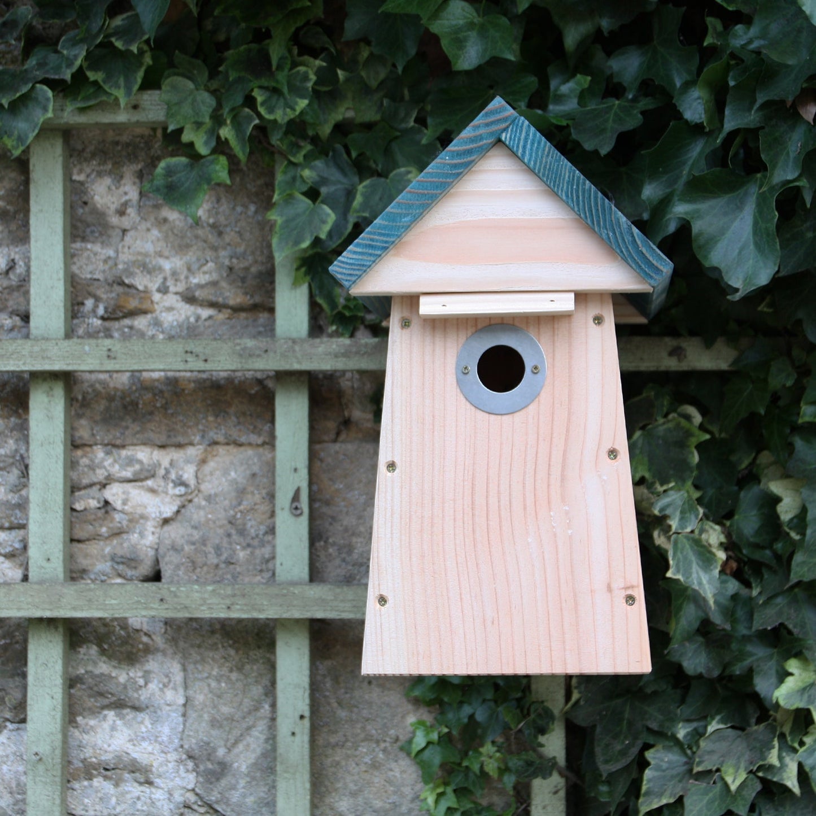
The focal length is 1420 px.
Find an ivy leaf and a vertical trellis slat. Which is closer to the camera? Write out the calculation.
Ivy leaf: at (732, 227), depth: about 94.6 cm
Vertical trellis slat: at (291, 546), depth: about 111.1 cm
Comparison: 94.6 < 111.1
Closer: ivy leaf
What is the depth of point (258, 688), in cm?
114.8
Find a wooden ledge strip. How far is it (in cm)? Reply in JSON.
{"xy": [496, 304], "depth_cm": 87.6}
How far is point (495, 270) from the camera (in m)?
0.879
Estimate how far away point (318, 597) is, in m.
1.090
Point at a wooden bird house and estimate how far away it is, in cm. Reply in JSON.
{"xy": [502, 417], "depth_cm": 88.5}
